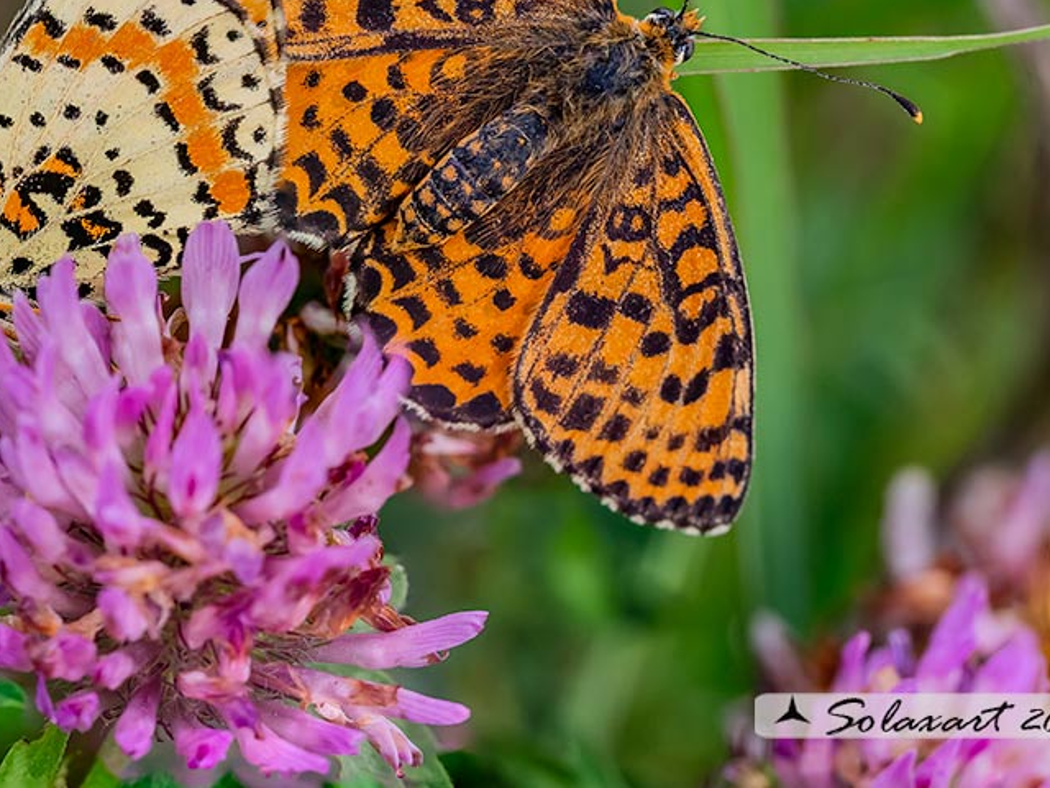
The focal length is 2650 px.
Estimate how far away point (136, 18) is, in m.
0.124
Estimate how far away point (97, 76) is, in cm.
12.4
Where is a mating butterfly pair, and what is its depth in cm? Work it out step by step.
Position in the image: (369, 150)
Opposite edges: (35, 4), (748, 309)
Span in pixels = sqrt((748 - 35)**2 + (309 - 4)**2) = 775 px
Real span ~ 3.7 cm
Depth = focal length * real span / span in pixels = 2650 * 3.7 / 775 = 12.7 cm
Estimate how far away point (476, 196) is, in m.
0.130
